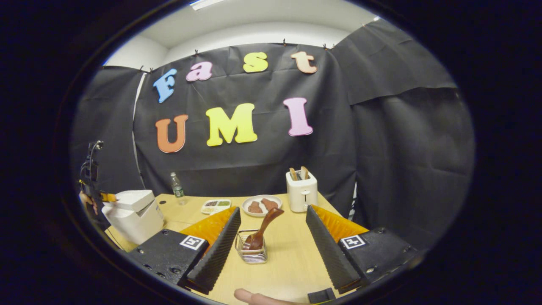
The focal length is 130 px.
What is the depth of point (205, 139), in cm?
86.4
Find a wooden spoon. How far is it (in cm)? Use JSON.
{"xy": [253, 244], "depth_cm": 28.4}
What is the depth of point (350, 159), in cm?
89.6
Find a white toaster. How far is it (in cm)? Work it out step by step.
Location: (302, 189)
Edge pixels: (287, 192), (317, 190)
Size in the image = sqrt((317 - 287)^2 + (192 - 190)^2) = 30 px
Actual size ≈ 12.9 cm
Distance = focal length * actual size / size in the image = 130 * 12.9 / 30 = 55.9 cm
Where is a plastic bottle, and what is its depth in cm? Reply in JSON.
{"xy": [175, 183], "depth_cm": 63.7}
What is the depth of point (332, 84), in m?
0.84
